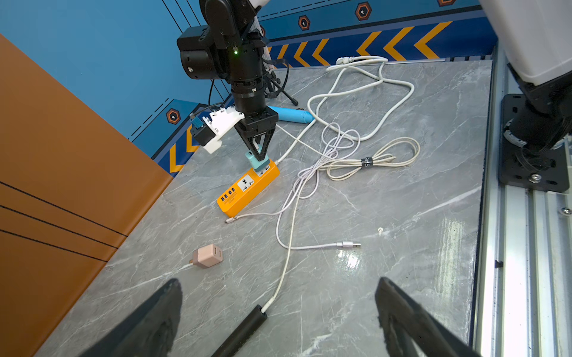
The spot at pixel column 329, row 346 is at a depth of 28 cm.
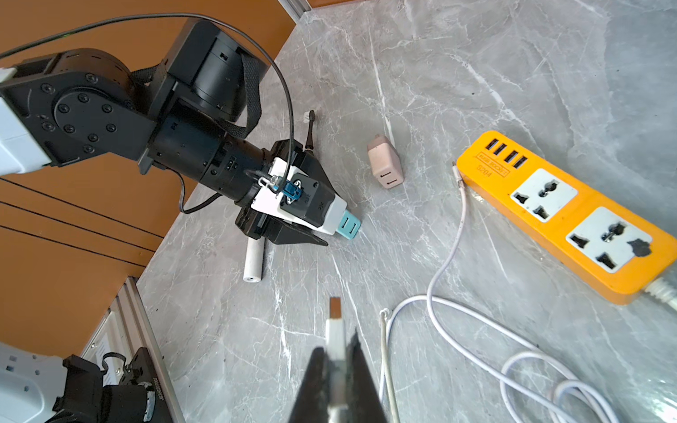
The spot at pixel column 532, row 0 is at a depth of 35 cm.
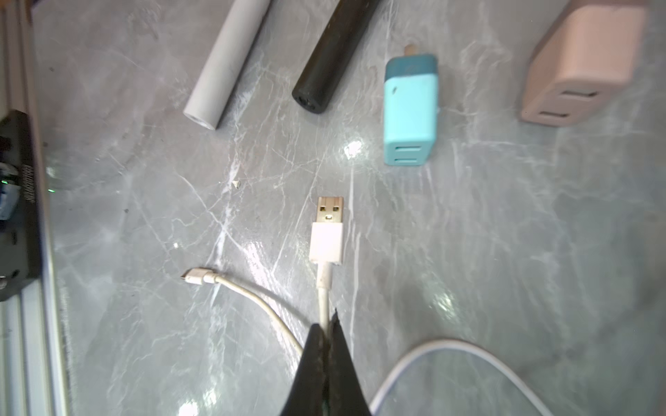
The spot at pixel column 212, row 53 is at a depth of 19 cm.
